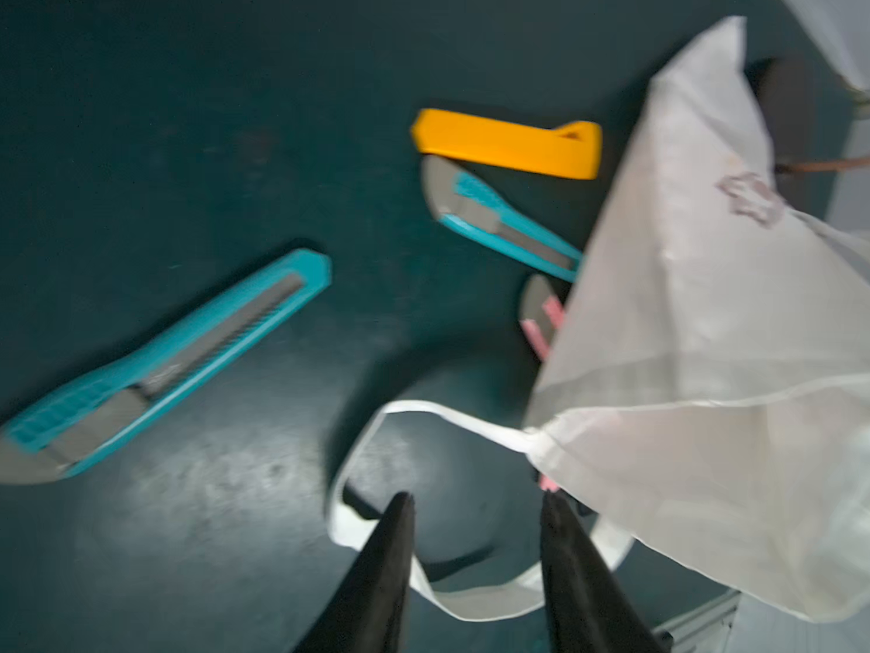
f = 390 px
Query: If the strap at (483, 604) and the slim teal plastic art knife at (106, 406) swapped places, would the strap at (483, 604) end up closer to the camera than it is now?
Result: yes
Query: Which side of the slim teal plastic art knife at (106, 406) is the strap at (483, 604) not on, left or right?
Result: left
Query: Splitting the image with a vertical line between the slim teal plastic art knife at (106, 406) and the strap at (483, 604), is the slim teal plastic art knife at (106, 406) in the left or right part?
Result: left
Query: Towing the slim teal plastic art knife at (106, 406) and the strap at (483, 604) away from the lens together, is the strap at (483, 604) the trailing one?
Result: no
